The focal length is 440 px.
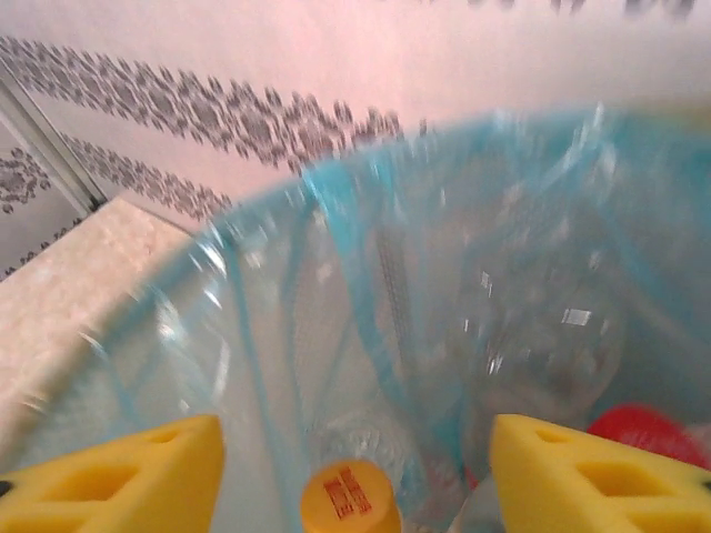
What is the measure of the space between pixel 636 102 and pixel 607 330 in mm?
92

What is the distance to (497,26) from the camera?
0.182 meters

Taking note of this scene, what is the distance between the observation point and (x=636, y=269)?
0.489 feet

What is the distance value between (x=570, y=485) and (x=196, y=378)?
0.367 ft

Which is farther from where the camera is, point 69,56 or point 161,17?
point 69,56

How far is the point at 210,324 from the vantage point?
0.454 ft

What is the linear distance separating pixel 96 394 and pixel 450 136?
130 millimetres

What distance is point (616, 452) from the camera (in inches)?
2.83

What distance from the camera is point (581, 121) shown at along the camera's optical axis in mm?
137

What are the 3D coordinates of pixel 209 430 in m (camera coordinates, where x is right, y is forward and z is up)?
(-0.029, 0.086, -0.031)

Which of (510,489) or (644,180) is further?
(644,180)

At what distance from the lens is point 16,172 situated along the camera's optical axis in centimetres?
61.4

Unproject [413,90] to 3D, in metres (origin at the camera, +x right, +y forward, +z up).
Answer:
(0.030, 0.229, 0.095)

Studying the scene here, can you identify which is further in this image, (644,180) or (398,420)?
(398,420)

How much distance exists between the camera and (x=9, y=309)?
54.2 centimetres

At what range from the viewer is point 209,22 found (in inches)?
11.08

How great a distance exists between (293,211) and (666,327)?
136 millimetres

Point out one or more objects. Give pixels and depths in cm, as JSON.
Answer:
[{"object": "red cap", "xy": [644, 433], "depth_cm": 12.2}, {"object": "orange cap", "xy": [350, 503], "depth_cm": 13.3}]
